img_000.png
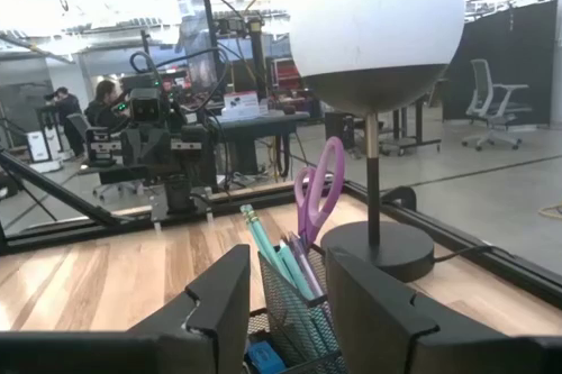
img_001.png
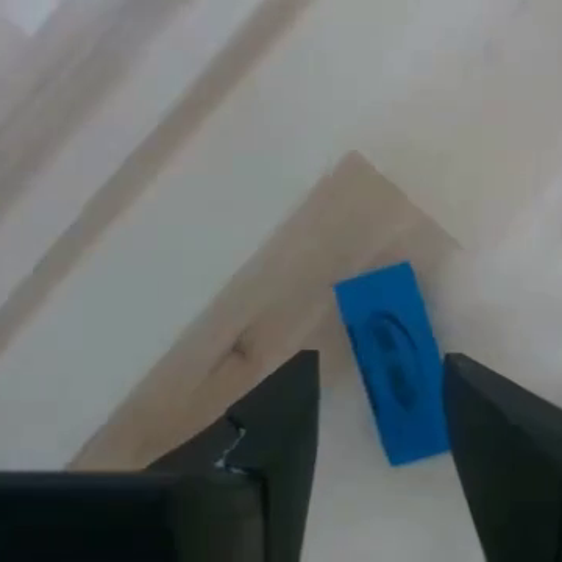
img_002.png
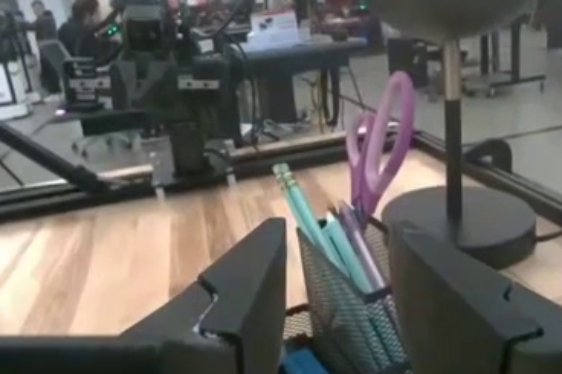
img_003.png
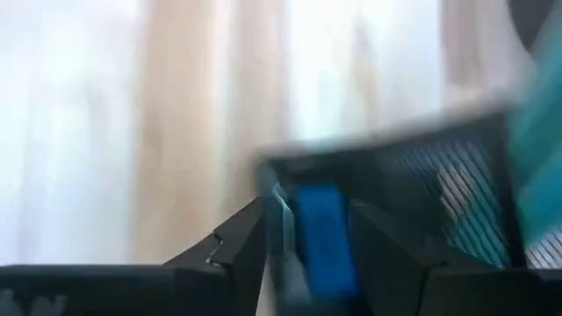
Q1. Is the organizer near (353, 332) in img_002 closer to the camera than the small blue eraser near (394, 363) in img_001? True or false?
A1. false

